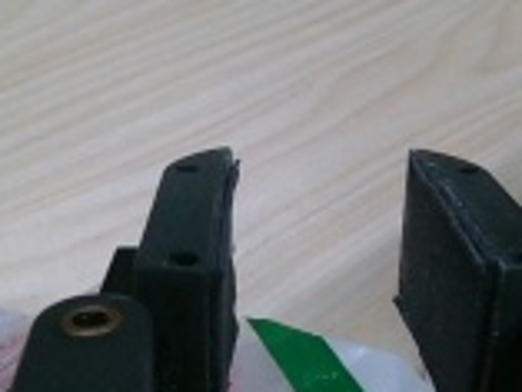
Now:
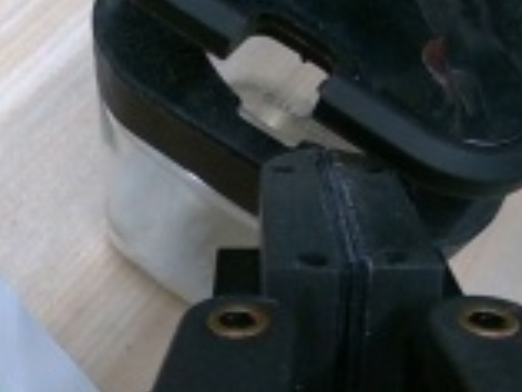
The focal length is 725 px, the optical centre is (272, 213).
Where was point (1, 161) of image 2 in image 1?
[331, 308]
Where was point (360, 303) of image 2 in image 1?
out of view
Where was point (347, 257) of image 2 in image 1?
out of view
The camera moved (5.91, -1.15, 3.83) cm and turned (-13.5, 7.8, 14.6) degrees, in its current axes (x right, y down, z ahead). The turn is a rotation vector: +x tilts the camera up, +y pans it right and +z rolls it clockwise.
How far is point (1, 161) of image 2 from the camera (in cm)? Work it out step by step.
Same point in image 1: (331, 308)
Lens distortion: small
Without the rotation = (331, 308) rotated by (13.5, -7.8, -14.6) degrees = (233, 133)
Disparity in x = 233 - 1 = 232 px
Pixels from centre = 233 - 272 = -39 px
Depth = (focal length * move right - pixels from centre * move ahead) / disparity = (725 * 5.91 - (-39) * 3.83) / 232 = (4284.75 - (-149.37)) / 232 = 4434.12 / 232 = 19.1 cm
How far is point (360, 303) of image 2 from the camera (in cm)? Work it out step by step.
Same point in image 1: out of view, so can't triangulate
Depth: about 8.2 cm
